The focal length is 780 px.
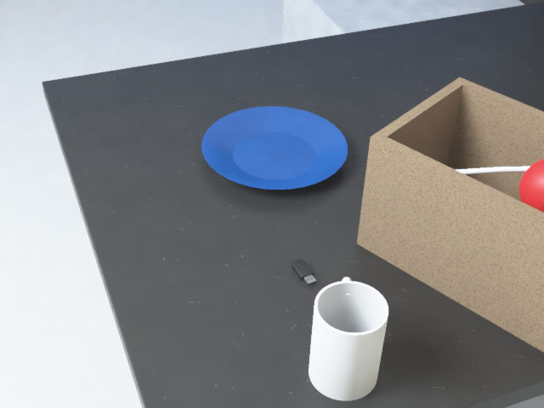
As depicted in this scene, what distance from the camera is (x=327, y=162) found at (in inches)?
45.52

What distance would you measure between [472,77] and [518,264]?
1.993ft

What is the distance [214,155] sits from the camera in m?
1.158

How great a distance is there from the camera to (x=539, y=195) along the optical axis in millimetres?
881

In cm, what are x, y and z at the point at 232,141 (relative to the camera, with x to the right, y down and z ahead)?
(-6.1, -9.6, 120.2)

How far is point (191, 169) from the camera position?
45.45 inches

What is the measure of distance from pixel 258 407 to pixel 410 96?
0.691 meters

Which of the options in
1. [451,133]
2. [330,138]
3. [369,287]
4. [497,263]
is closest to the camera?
[369,287]

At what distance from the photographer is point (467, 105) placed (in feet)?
3.418

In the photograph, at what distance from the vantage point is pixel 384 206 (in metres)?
0.967

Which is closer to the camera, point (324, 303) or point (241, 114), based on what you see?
point (324, 303)

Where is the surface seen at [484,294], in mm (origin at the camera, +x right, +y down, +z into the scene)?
(250, 106, 919)

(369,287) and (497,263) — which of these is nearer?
(369,287)

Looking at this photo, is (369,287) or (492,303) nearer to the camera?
(369,287)

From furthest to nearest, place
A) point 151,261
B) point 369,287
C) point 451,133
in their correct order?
point 451,133 → point 151,261 → point 369,287

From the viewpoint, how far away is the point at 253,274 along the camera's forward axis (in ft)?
3.234

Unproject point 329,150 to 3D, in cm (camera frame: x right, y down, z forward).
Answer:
(8.7, -8.2, 118.2)

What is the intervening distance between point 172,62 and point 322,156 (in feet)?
1.273

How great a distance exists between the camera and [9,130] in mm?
2605

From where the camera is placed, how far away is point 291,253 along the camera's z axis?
1017 mm

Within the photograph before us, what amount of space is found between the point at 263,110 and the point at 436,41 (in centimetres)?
44.2

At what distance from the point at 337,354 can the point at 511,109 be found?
41.7 centimetres

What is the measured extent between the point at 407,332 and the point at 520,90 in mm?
627
